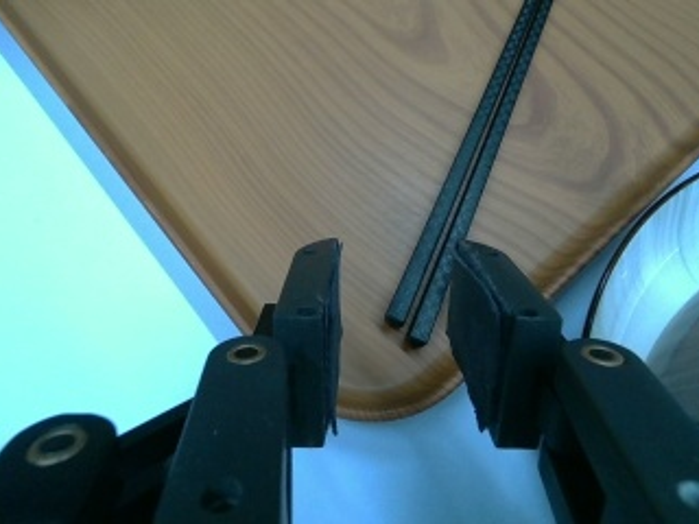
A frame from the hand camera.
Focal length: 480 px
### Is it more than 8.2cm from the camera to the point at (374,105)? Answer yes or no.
Yes.

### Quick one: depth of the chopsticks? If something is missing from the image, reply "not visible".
About 16.1cm.

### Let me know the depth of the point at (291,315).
About 7.4cm.

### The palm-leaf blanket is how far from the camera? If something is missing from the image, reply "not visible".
not visible

